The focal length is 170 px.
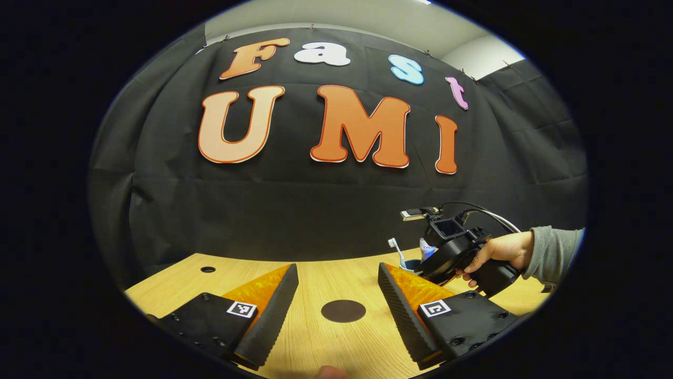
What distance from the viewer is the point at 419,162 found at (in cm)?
64.2

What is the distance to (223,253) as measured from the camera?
0.51m

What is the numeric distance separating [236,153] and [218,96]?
28.9 cm

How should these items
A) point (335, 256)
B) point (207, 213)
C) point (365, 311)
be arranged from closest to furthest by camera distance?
point (365, 311) < point (207, 213) < point (335, 256)

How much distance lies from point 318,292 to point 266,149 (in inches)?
21.03

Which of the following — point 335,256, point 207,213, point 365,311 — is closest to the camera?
point 365,311

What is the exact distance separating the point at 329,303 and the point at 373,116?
0.72m

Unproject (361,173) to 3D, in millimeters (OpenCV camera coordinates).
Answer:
(91, -79, 584)

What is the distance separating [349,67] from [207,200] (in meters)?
0.81

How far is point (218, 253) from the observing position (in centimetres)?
50.4

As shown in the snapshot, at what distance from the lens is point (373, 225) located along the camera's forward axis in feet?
2.08

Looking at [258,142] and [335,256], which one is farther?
[335,256]

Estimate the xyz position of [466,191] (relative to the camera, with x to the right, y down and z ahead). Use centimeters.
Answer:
(75.0, -1.5, 75.7)

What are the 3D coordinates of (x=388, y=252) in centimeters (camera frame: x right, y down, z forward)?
(23.7, 30.1, 69.2)

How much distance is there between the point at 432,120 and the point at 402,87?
233mm

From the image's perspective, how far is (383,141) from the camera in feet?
1.92

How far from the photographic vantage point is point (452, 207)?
737 millimetres

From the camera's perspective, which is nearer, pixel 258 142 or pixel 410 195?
pixel 258 142

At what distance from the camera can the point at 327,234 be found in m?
0.59

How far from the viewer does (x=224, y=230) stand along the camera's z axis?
494 millimetres

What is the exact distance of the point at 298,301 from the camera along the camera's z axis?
0.38 meters

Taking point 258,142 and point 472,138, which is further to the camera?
point 472,138

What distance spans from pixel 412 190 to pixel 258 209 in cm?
59.5
